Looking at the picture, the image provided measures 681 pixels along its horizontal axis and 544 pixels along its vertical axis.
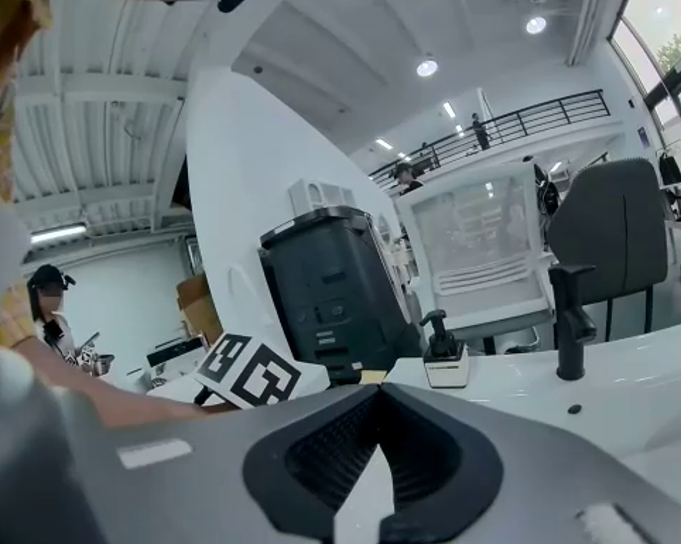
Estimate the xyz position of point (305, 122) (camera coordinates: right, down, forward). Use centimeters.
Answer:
(-61.8, -235.1, 301.0)

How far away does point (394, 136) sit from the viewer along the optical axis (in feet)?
17.675

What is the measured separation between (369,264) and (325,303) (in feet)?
0.932

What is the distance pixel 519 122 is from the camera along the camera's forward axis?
335.2 centimetres

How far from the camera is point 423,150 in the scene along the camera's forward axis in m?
5.193

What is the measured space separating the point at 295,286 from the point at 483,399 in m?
0.954

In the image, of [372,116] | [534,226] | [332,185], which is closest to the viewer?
[534,226]

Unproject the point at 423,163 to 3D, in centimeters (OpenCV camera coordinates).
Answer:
(220.7, -307.5, 524.2)

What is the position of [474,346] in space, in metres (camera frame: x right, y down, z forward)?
(0.724, 0.418, 0.979)

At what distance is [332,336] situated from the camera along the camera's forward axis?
1015 mm

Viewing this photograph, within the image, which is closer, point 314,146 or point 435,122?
point 314,146

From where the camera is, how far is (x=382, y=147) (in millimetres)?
5747

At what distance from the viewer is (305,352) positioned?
43.28 inches

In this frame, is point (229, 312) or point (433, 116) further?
point (433, 116)

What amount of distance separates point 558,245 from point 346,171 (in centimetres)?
348.3

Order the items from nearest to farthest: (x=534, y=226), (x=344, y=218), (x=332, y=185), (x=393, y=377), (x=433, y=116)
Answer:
1. (x=393, y=377)
2. (x=534, y=226)
3. (x=344, y=218)
4. (x=332, y=185)
5. (x=433, y=116)

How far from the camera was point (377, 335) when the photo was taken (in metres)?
0.952

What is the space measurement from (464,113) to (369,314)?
244.89 inches

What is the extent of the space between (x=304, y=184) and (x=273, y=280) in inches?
64.80

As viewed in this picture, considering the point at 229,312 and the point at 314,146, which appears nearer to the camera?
the point at 229,312

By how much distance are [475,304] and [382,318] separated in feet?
1.516

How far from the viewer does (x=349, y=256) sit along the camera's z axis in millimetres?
979

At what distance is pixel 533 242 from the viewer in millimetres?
512
